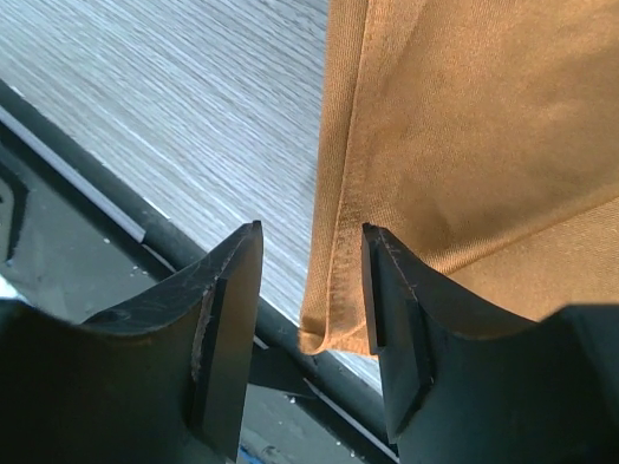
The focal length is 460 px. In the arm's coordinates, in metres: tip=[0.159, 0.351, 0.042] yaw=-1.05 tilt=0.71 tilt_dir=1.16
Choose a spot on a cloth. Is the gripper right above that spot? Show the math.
Cloth: at (509, 115)
Where the gripper would land: (337, 217)
Error right in the picture ≈ 0.052 m
Error up in the picture ≈ 0.040 m
Picture right, in the arm's axes = (cos(yaw), sin(yaw)) = (cos(-1.05), sin(-1.05)) = (0.498, -0.867)
Picture up, in the arm's axes = (-sin(yaw), cos(yaw)) = (0.867, 0.498)
Move = error right × picture right + error up × picture up = 0.052 × (0.498, -0.867) + 0.040 × (0.867, 0.498) = (0.061, -0.025) m
New position = tip + move = (0.159, 0.351) + (0.061, -0.025) = (0.220, 0.326) m
Distance to move = √(0.061² + (-0.025)²) = 0.066 m
Lined up (within 0.02 m)? 0.066 ≥ 0.02, so no
